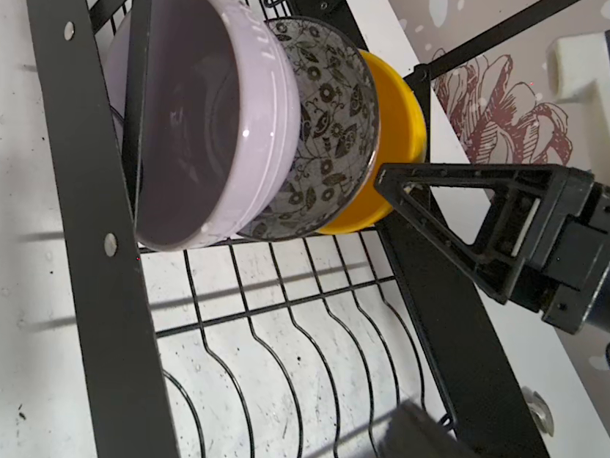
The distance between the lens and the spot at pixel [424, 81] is 391 millimeters.
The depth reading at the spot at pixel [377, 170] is 308 millimeters.
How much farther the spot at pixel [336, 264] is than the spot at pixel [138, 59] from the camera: 217 millimeters.
